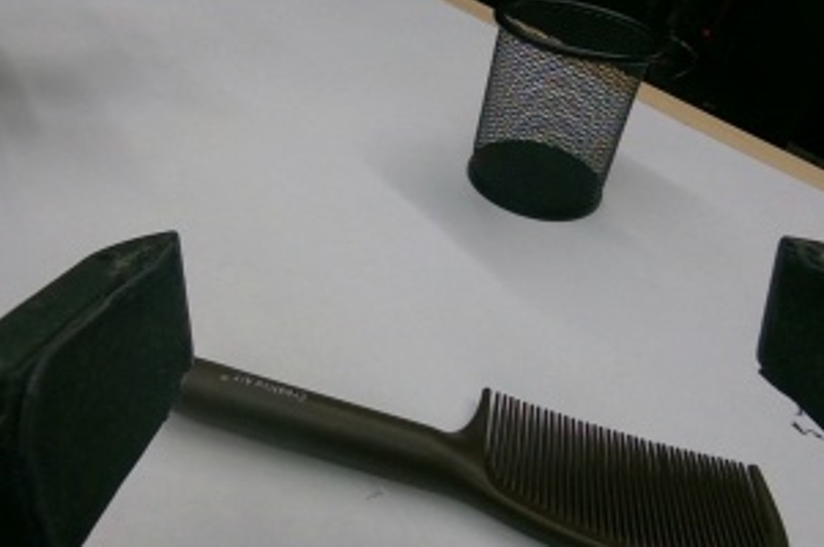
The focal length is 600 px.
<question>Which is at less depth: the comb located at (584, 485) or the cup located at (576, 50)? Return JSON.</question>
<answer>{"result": "comb"}</answer>
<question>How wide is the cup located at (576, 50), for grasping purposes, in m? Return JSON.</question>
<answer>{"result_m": 0.075}</answer>
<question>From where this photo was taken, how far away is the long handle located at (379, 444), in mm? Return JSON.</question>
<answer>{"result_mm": 192}</answer>
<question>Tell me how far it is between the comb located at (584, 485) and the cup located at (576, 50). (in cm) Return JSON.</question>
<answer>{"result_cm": 18.6}</answer>
